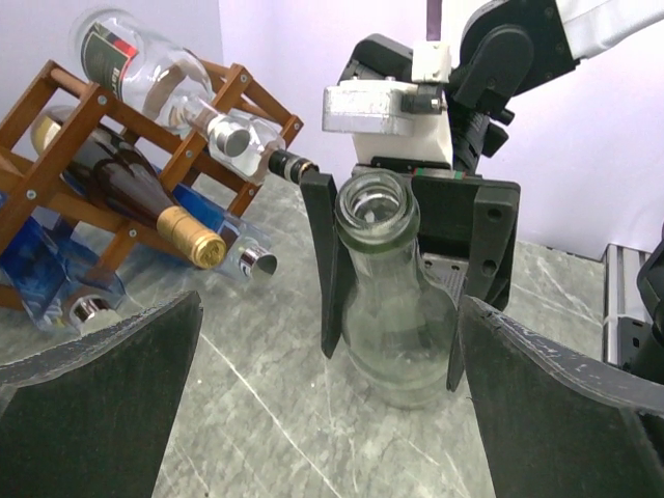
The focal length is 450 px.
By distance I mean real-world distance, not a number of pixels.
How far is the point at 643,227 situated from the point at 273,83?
644mm

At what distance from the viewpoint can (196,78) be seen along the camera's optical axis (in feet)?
1.56

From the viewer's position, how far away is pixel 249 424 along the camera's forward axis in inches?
15.25

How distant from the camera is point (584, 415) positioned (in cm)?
7.0

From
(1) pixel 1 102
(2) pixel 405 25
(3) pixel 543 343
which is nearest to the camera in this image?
(3) pixel 543 343

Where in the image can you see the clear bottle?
(157, 71)

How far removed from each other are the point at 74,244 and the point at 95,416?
1.402 feet

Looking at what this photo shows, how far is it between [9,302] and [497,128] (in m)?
0.47

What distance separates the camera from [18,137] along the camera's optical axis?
482 millimetres

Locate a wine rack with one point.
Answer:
[22,156]

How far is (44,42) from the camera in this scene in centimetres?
56.1

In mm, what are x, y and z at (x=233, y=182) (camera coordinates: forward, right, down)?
(566, -122, -84)

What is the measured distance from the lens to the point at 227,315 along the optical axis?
505 millimetres

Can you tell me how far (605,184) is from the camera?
0.63m

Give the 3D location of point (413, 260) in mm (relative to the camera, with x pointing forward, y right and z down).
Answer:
(191, 35, 5)

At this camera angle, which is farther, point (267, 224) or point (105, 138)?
point (267, 224)

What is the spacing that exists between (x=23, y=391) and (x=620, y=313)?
60.4 centimetres

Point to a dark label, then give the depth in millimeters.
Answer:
(107, 47), 470 millimeters

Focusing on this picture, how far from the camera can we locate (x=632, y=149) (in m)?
0.59

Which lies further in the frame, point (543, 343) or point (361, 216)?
point (361, 216)
